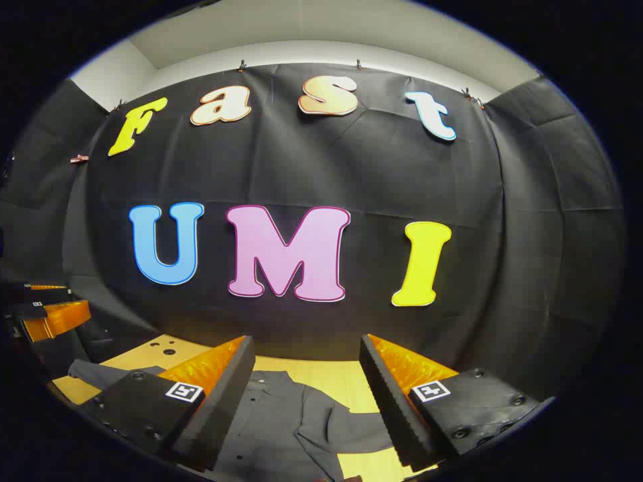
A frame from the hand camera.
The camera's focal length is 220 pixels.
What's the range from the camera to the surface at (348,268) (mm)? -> 614 mm.
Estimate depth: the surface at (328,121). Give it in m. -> Its depth is about 0.589 m.
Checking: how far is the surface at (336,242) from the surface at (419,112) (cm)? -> About 63.3 cm.
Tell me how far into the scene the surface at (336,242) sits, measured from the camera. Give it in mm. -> Estimated at 604 mm.
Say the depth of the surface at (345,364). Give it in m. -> 0.652 m, roughly.
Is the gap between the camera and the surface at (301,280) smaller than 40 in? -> yes
